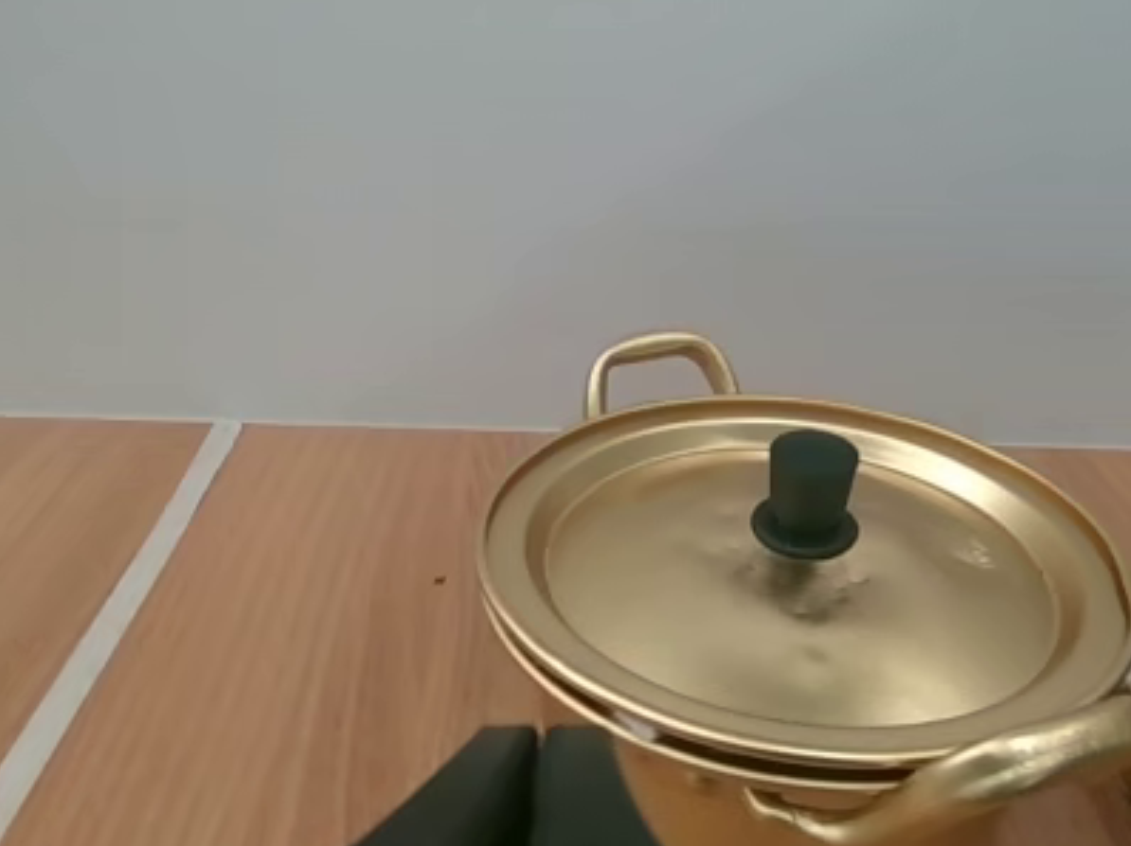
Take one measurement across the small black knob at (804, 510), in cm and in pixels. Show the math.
True span ~ 3.3 cm
Opposite edges: (804, 430), (804, 557)
Apparent span = 557 - 430 = 127 px
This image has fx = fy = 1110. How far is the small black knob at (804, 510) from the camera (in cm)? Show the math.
Depth = focal length * true span / apparent span = 1110 * 3.3 / 127 = 28.8 cm
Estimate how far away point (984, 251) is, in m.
0.464
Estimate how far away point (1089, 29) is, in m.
0.417
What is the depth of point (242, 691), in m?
0.339
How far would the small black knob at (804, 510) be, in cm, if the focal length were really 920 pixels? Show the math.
Depth = focal length * true span / apparent span = 920 * 3.3 / 127 = 23.9 cm
